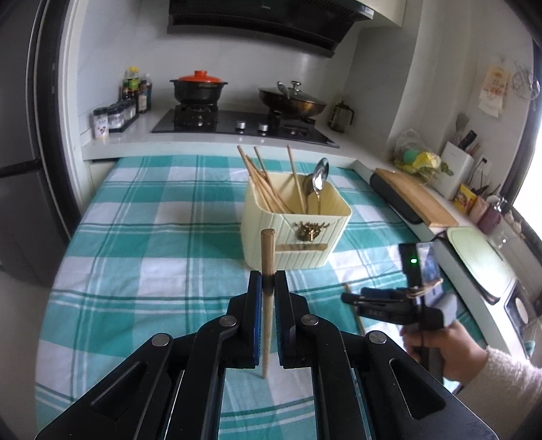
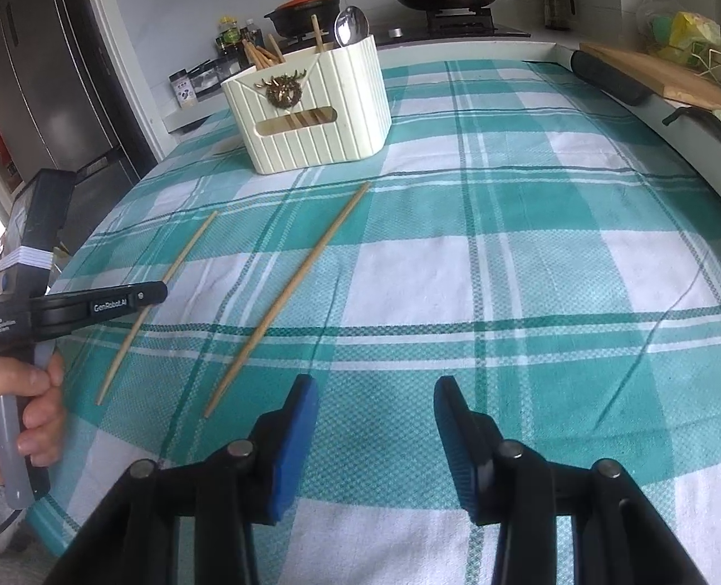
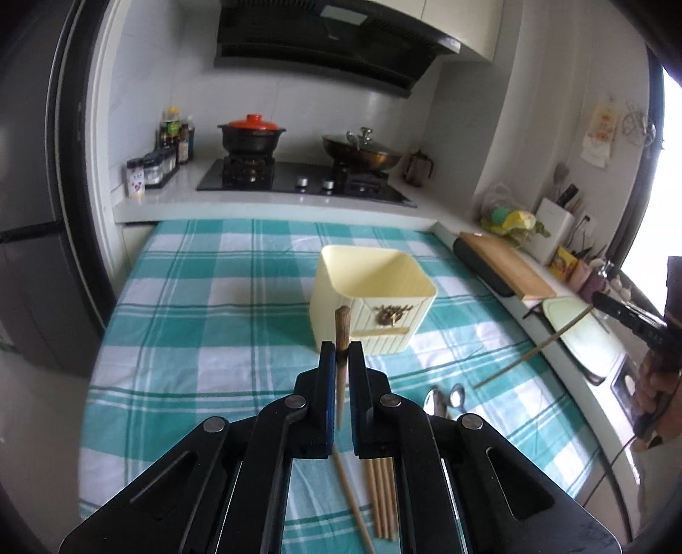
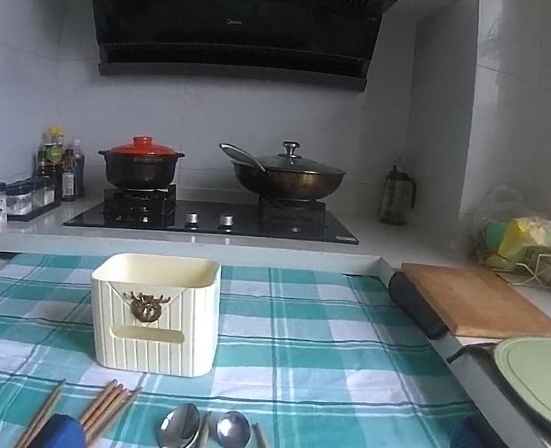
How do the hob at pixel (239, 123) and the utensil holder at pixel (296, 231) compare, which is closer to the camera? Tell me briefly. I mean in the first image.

It's the utensil holder.

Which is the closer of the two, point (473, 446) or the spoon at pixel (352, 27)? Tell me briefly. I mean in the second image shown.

Point (473, 446) is the nearer one.

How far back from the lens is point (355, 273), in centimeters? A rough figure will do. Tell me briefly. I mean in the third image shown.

The depth is 45 cm.

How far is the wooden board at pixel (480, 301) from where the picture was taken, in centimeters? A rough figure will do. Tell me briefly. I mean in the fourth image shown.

The wooden board at pixel (480, 301) sits about 70 cm away.

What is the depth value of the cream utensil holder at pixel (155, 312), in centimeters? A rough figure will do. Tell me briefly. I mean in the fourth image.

About 52 cm from the camera.

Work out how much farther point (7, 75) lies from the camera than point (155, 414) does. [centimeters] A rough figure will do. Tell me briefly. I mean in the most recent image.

Depth difference is 61 cm.

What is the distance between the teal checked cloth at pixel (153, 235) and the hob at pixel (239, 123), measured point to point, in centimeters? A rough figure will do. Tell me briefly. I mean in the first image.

Somewhere around 56 cm.

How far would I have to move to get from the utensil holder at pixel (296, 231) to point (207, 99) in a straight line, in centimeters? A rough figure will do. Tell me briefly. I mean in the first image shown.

approx 74 cm

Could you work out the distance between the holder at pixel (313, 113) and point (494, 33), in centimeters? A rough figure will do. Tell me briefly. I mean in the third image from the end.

~66 cm

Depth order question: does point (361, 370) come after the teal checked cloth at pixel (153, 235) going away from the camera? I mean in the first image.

nope

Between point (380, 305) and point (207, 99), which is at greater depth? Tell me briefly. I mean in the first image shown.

The more distant is point (207, 99).

